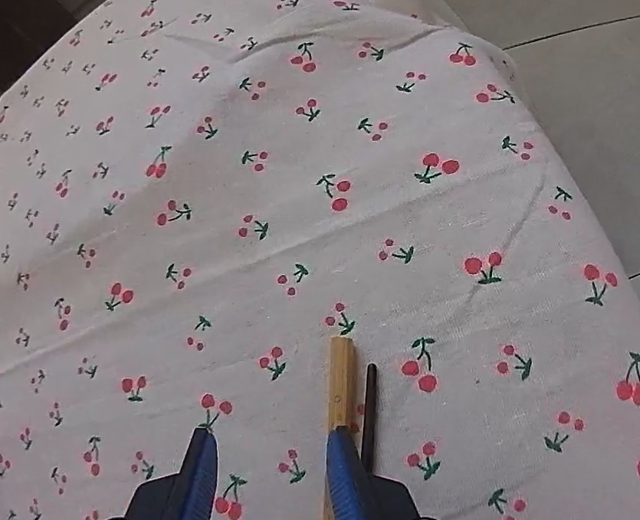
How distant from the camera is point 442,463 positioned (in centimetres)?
14.0

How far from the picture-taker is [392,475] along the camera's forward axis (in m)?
0.14

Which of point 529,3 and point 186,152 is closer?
point 186,152

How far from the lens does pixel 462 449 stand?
0.14 m

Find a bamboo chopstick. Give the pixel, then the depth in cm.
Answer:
(342, 390), 15.4 cm

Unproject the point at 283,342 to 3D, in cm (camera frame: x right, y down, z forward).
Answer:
(-1.4, 3.0, 17.2)

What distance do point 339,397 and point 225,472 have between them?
0.178 ft

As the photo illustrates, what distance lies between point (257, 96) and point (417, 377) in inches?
5.71

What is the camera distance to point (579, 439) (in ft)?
0.42

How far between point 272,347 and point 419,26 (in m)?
0.17

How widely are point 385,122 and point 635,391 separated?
0.460 ft

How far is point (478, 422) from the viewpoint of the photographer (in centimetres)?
14.1

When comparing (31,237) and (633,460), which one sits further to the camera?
(31,237)

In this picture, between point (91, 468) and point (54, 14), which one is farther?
point (54, 14)

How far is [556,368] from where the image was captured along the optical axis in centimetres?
13.8

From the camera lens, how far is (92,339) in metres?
0.20

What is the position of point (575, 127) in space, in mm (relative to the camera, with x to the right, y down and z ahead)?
(268, -146, 432)

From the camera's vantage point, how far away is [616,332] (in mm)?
135
